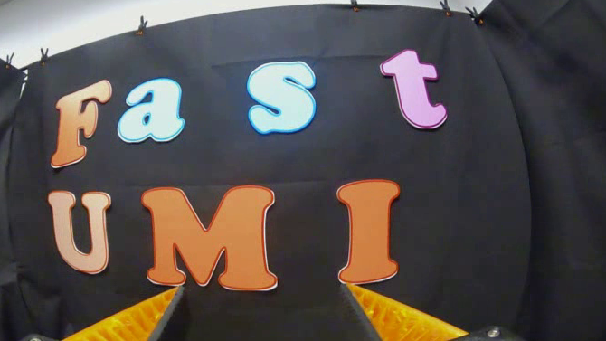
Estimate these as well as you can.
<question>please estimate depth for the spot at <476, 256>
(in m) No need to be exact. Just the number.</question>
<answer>0.68</answer>
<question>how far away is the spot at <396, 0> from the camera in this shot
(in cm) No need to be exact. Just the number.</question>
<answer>114</answer>
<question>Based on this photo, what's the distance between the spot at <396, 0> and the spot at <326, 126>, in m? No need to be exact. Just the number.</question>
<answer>0.98</answer>
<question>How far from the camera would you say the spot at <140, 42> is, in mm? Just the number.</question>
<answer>862</answer>
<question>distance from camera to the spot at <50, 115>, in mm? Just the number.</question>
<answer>800</answer>
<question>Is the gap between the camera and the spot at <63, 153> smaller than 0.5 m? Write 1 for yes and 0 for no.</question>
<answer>0</answer>
